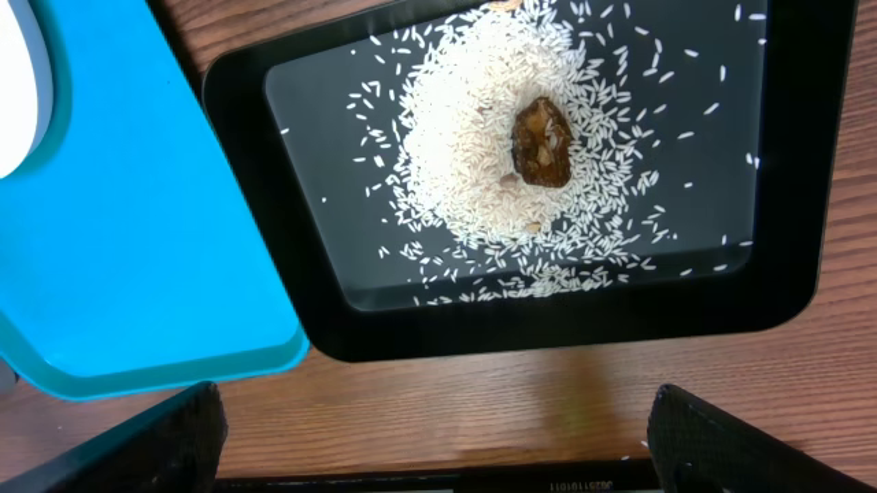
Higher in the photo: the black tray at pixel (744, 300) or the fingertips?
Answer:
the black tray at pixel (744, 300)
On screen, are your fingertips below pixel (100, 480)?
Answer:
no
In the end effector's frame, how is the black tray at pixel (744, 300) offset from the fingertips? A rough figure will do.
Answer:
0.17 metres right, then 0.06 metres down, then 0.14 metres forward
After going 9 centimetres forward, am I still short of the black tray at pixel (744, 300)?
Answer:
yes
